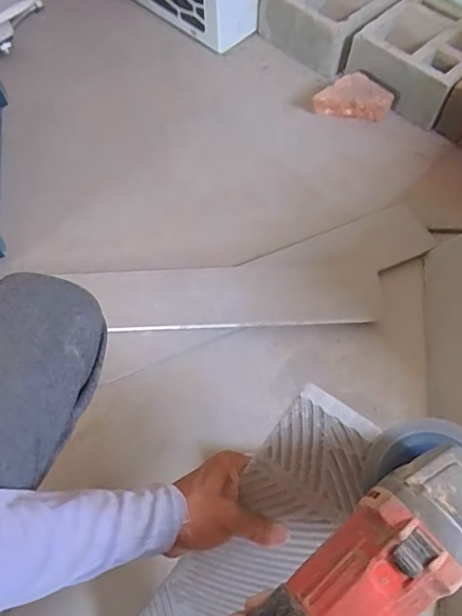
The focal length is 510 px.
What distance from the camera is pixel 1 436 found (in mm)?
382

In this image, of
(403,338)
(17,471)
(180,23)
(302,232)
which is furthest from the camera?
(180,23)

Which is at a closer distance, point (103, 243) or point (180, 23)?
point (103, 243)

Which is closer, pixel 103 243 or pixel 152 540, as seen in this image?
pixel 152 540

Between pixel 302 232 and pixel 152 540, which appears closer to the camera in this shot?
pixel 152 540

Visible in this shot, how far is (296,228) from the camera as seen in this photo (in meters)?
0.818

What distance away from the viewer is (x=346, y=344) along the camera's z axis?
73.3 cm

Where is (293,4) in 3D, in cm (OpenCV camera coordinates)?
(12.0, -58.4, 98.7)

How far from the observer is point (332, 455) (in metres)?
0.407

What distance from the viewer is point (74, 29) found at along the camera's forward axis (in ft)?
3.640

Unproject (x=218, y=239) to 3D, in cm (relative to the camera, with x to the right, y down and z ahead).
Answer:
(-2.1, -11.2, 84.0)

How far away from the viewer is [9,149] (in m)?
0.895

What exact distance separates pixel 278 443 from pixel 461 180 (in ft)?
2.200

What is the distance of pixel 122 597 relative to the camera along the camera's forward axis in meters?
0.572

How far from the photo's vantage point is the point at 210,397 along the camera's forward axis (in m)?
0.708

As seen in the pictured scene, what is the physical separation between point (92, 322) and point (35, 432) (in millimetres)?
101

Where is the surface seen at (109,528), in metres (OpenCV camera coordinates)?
(-0.090, 0.163, 0.376)

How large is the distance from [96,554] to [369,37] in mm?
914

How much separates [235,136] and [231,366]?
0.456 meters

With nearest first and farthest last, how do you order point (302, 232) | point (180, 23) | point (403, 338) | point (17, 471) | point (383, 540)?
1. point (383, 540)
2. point (17, 471)
3. point (403, 338)
4. point (302, 232)
5. point (180, 23)

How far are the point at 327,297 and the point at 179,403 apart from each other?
265 mm

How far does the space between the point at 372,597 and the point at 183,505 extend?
16.2 cm

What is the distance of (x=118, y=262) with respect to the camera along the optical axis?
81.4 cm
